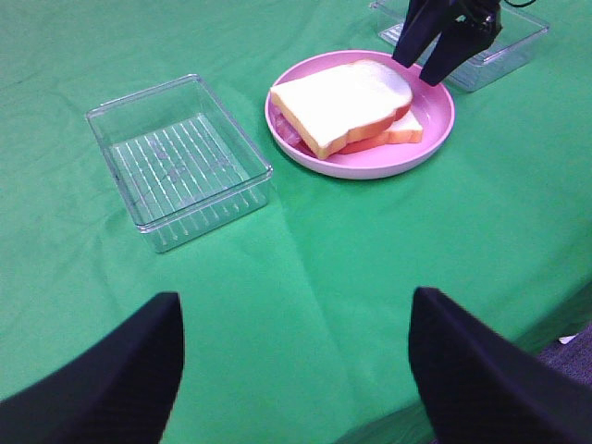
Is the bread slice at (339, 105) less than 20 in away from the gripper tips or not?
yes

